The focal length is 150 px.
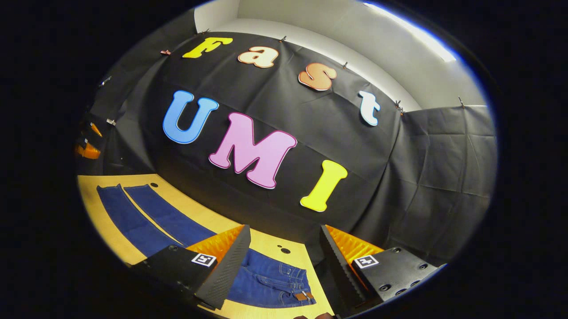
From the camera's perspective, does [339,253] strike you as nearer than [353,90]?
Yes

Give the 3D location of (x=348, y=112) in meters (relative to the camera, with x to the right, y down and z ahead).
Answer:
(0.384, -0.343, 0.747)

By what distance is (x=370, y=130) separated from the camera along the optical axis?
75.6cm

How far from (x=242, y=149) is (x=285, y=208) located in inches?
15.84

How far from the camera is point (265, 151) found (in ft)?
2.212

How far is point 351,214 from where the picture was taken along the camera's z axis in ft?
2.368

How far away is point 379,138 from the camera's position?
0.762 metres

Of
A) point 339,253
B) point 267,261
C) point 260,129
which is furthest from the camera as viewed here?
point 260,129

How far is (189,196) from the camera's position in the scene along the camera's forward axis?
67.9 cm

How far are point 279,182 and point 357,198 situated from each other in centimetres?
46.3

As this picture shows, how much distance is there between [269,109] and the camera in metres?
0.681

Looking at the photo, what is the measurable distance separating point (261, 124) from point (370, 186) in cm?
73.3

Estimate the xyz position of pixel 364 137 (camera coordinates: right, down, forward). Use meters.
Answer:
(0.473, -0.175, 0.742)

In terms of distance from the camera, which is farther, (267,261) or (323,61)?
(323,61)

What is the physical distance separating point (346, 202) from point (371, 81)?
123.9 cm

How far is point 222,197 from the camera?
69.0 cm

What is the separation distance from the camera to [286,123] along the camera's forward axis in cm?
68.9
